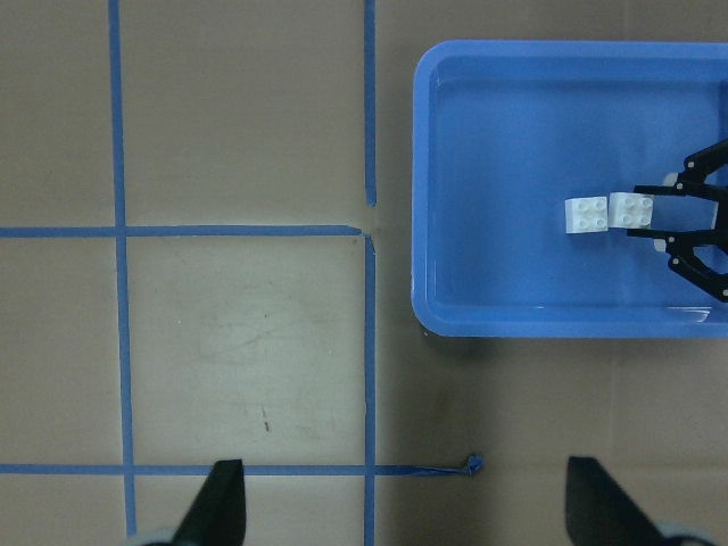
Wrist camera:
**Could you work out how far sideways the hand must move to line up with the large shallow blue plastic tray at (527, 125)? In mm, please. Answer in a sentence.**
I need to move sideways to line up with the large shallow blue plastic tray, and the move is 135 mm to the right.

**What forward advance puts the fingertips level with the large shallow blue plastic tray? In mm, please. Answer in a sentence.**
Along the gripper's pointing direction, the large shallow blue plastic tray lies ahead of the fingertips by 356 mm.

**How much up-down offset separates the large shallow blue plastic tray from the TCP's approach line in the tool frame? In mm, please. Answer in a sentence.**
For the arm to point straight at the large shallow blue plastic tray, its up/down shift in the gripper's own frame is 159 mm up.

